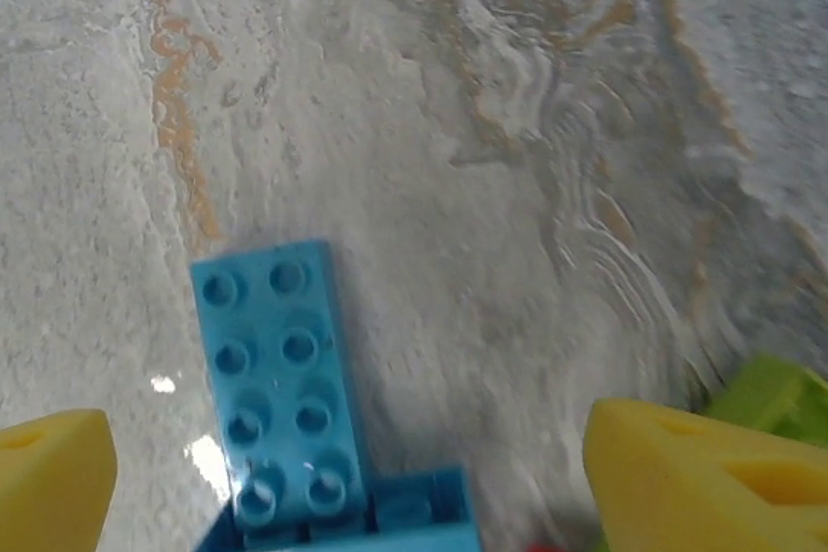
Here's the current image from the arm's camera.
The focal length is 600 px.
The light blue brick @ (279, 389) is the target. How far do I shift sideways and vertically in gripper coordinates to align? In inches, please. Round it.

Shift 1 in to the left and 1 in down.

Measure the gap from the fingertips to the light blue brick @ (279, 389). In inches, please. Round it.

I'd put it at 2 in.

